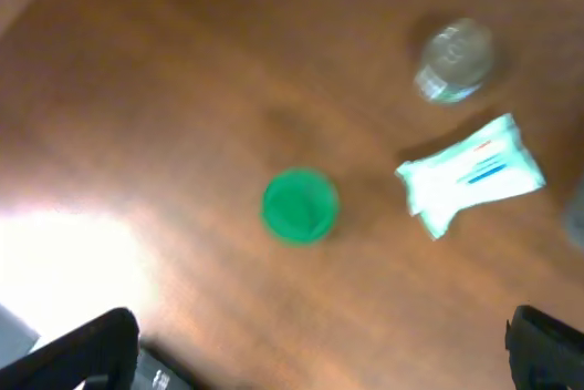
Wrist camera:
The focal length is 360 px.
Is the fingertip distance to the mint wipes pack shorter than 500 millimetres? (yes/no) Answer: Yes.
